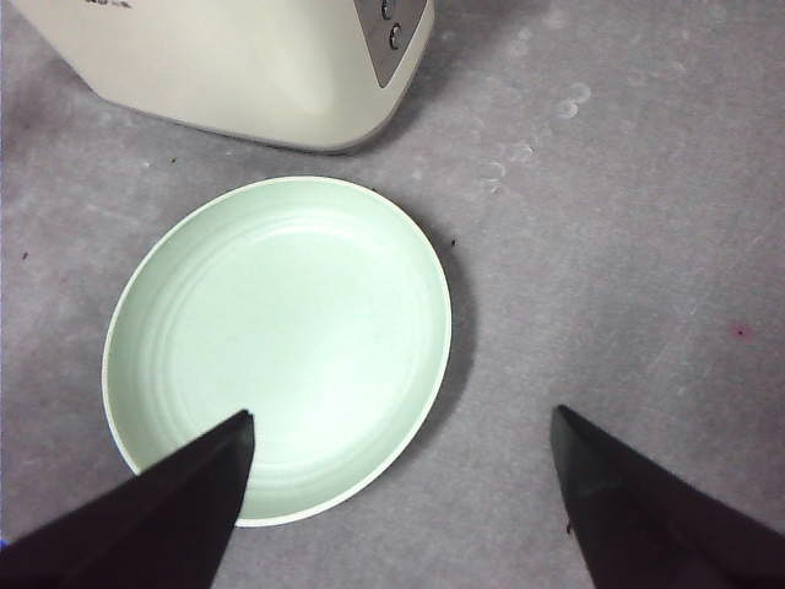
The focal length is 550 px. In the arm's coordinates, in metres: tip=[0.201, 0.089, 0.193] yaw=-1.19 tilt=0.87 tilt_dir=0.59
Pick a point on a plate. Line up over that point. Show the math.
Plate: at (290, 303)
Going straight down, the gripper lands at: (482, 512)
Offset right in the picture ≈ -0.108 m
Offset up in the picture ≈ 0.118 m
Picture right, in the arm's axes = (cos(yaw), sin(yaw)) = (cos(-1.19), sin(-1.19)) = (0.372, -0.928)
Picture up, in the arm's axes = (-sin(yaw), cos(yaw)) = (0.928, 0.372)
Move = offset right × picture right + offset up × picture up = -0.108 × (0.372, -0.928) + 0.118 × (0.928, 0.372) = (0.069, 0.144) m
New position = tip + move = (0.201, 0.089) + (0.069, 0.144) = (0.270, 0.233) m
Distance to move = √(0.069² + 0.144²) = 0.160 m
Lined up before the move (within 0.02 m)? 0.160 ≥ 0.02, so no
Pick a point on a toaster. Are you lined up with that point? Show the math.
Toaster: at (307, 74)
Going straight down, the gripper lands at: (482, 512)
Offset right in the picture ≈ -0.072 m
Offset up in the picture ≈ 0.210 m
Picture right, in the arm's axes = (cos(yaw), sin(yaw)) = (cos(-1.19), sin(-1.19)) = (0.372, -0.928)
Picture up, in the arm's axes = (-sin(yaw), cos(yaw)) = (0.928, 0.372)
Move = offset right × picture right + offset up × picture up = -0.072 × (0.372, -0.928) + 0.210 × (0.928, 0.372) = (0.168, 0.145) m
New position = tip + move = (0.201, 0.089) + (0.168, 0.145) = (0.369, 0.234) m
Distance to move = √(0.168² + 0.145²) = 0.222 m
Lined up (within 0.02 m)? 0.222 ≥ 0.02, so no
